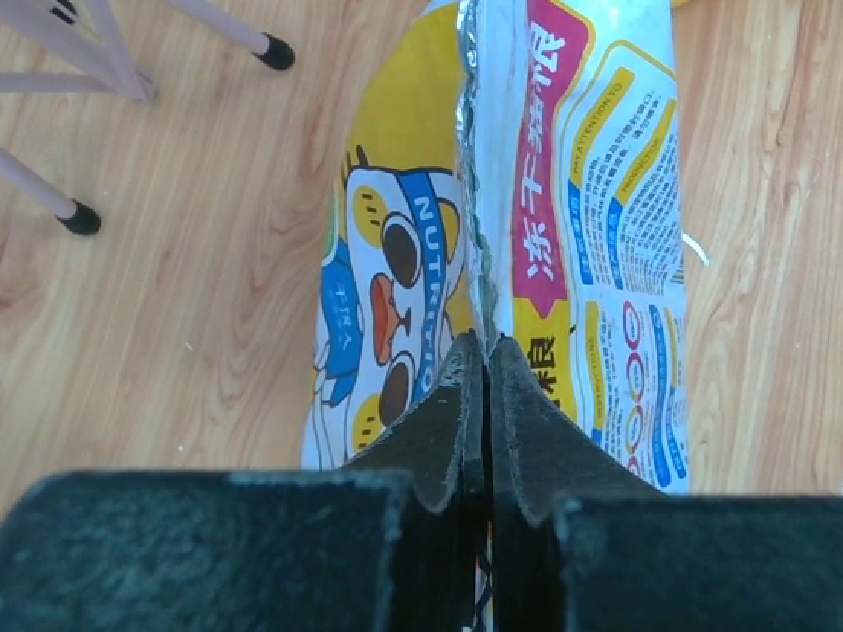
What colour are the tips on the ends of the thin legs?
Black

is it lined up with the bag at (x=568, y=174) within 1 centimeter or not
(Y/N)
N.

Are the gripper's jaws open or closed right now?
Closed

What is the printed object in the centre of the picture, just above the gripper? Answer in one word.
Bag

